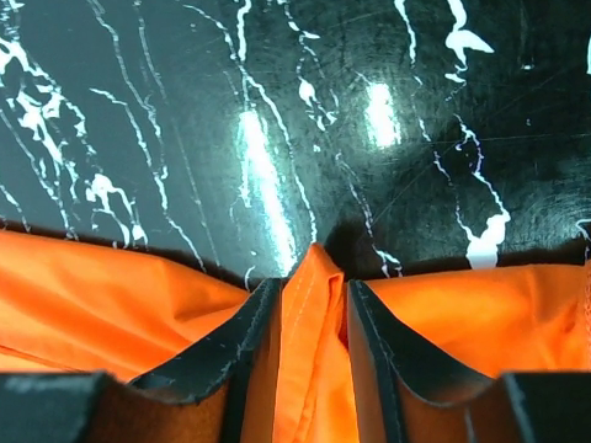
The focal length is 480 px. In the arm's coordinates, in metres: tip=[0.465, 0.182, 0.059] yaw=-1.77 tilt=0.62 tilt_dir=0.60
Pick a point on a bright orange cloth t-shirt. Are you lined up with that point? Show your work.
Bright orange cloth t-shirt: pixel (11, 300)
Spot straight below the gripper: (370, 228)
Gap right in the picture ≈ -0.252 m
Gap up in the picture ≈ -0.103 m
Picture right, in the arm's axes = (cos(yaw), sin(yaw)) = (cos(-1.77), sin(-1.77)) = (-0.198, -0.980)
Picture up, in the arm's axes = (-sin(yaw), cos(yaw)) = (0.980, -0.198)
Move = gap right · picture right + gap up · picture up = -0.252 · (-0.198, -0.980) + (-0.103) · (0.980, -0.198) = (-0.051, 0.267) m
Target = tip + move = (0.465, 0.182) + (-0.051, 0.267) = (0.414, 0.449) m
Length of the move = √((-0.051)² + 0.267²) = 0.272 m
Lined up (within 0.02 m)? 0.272 ≥ 0.02, so no
